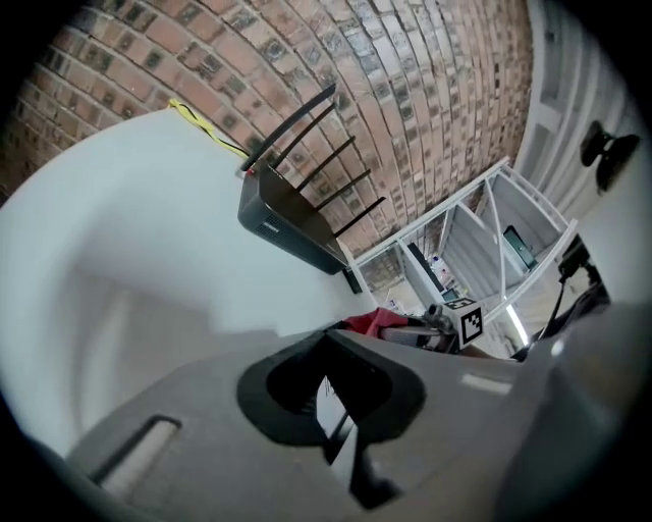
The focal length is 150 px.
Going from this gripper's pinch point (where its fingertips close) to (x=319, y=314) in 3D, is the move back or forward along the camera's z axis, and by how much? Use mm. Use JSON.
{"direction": "forward", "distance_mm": 111}

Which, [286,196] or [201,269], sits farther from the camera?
[286,196]

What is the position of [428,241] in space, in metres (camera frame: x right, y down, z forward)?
(0.854, -0.134, 1.128)

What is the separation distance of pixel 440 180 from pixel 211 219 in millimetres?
932

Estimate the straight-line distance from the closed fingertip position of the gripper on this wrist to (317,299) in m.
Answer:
0.14

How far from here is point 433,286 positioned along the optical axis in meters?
0.64

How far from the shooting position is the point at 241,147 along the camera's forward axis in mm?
311

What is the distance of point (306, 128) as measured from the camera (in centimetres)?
25.5

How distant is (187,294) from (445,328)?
0.34 meters

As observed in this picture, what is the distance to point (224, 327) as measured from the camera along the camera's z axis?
0.10 metres

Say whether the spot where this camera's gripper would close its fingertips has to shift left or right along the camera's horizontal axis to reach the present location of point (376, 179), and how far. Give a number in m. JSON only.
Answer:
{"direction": "right", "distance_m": 0.187}

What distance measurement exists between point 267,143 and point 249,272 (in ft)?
0.65

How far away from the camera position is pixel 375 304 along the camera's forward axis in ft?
2.05

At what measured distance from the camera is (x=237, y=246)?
0.513 feet

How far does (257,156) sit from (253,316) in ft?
0.76

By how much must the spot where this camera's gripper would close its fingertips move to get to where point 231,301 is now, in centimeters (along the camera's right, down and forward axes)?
(-8.7, -1.6, 0.6)

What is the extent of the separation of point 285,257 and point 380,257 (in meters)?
0.94

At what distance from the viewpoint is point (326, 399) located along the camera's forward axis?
0.395ft

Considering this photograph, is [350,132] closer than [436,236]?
Yes

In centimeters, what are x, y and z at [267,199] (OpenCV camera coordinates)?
(-7.1, -7.2, 17.8)

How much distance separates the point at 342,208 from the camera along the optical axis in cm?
59.5

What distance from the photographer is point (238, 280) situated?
0.13 meters

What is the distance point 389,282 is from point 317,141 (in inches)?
62.35

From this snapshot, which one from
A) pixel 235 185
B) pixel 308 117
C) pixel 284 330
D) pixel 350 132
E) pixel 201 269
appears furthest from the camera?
pixel 350 132

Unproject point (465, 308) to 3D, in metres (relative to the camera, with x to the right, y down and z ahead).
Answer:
(0.236, 0.087, 0.199)

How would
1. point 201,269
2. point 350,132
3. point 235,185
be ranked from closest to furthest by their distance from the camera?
point 201,269 → point 235,185 → point 350,132
